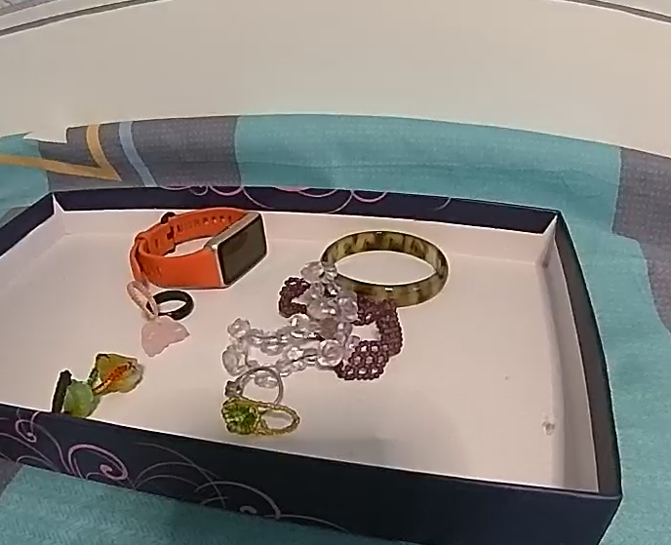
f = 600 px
How far is pixel (x=315, y=244) from where the picture was taken? -> About 31.9 centimeters.
Depth of pixel (x=654, y=431) from the viewer? -> 19.7 centimeters, roughly.
Now determine: pixel (x=550, y=525) or pixel (x=590, y=170), which is farther from the camera? -> Pixel (x=590, y=170) lies farther out.
What's the depth to pixel (x=650, y=496)? -> 17.1 centimeters or so.
At what distance from the camera does pixel (x=564, y=176) appear? -> Roughly 36.2 centimeters.
